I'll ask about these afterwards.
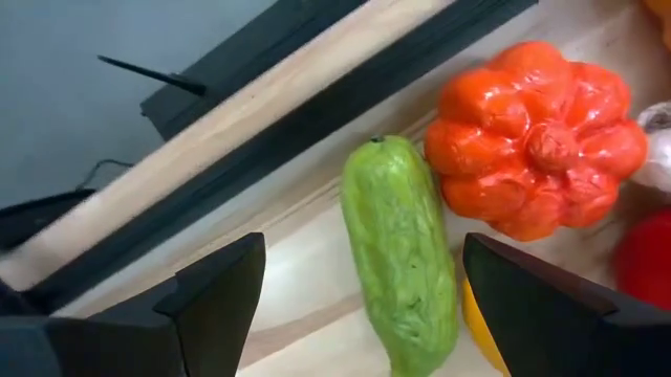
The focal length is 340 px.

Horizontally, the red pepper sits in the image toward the right.
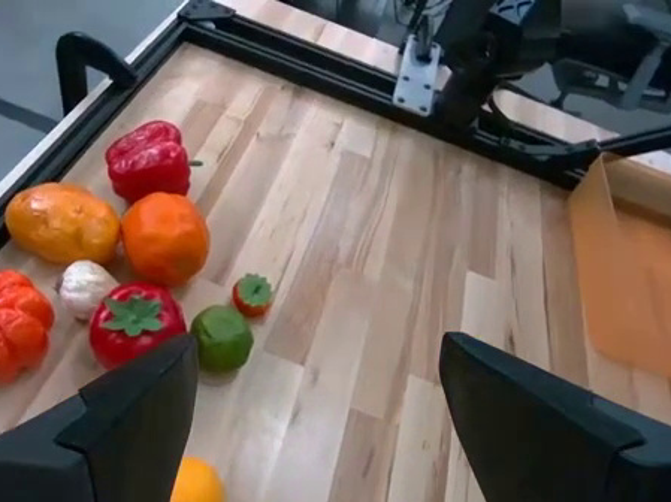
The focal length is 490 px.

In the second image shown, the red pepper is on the left.
